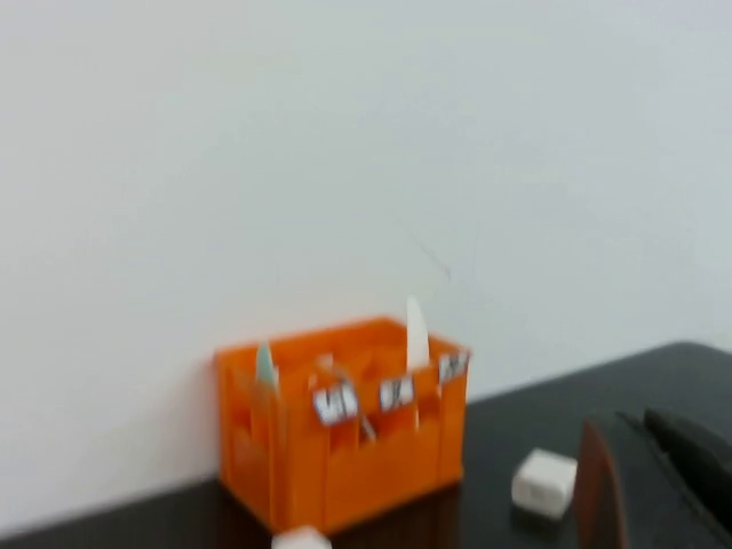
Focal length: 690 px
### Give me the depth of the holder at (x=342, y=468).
55.7 centimeters

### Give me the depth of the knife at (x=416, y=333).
62.4 centimeters

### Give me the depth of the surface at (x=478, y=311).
77.2 centimeters

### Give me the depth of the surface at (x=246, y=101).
57.8 centimeters

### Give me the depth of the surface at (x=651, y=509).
7.9 centimeters

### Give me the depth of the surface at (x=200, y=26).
54.2 centimeters

